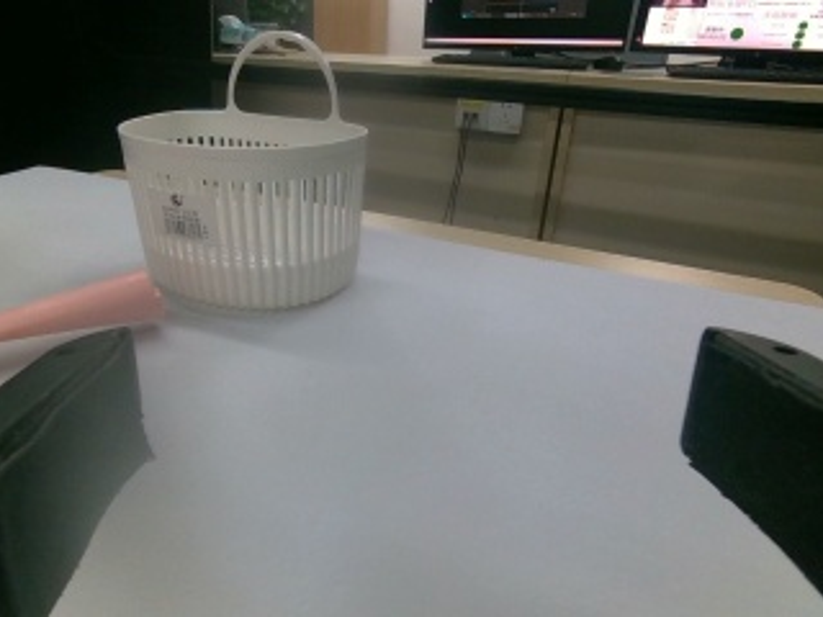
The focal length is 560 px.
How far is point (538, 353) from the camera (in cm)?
30.8
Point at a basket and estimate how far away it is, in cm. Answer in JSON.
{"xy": [245, 178], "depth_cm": 30.3}
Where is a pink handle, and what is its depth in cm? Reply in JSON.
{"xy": [119, 302], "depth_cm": 29.7}
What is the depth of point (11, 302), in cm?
35.2
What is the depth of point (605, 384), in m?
0.281
